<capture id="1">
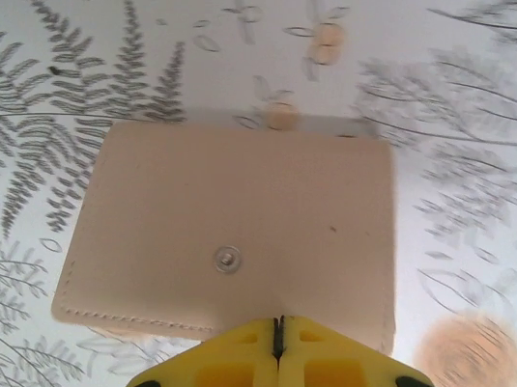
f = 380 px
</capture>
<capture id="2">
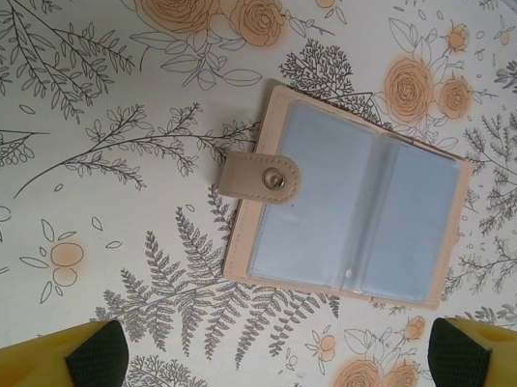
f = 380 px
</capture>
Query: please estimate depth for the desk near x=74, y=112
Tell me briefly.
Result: Close to 16.3 centimetres.
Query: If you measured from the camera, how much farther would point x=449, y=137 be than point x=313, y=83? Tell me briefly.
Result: Approximately 4.5 centimetres.
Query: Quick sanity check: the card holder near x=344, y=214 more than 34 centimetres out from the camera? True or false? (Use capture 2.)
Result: False.
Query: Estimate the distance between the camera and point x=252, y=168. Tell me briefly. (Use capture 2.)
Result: 17.1 centimetres or so.
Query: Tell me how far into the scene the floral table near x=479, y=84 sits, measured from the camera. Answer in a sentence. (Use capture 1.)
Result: The floral table near x=479, y=84 sits about 14.4 centimetres away.
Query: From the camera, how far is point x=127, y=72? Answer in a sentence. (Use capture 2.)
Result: I'd say 16.9 centimetres.
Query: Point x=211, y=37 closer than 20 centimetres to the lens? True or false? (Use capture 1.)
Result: True.
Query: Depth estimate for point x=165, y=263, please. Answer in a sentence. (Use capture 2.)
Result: It's roughly 18.5 centimetres from the lens.
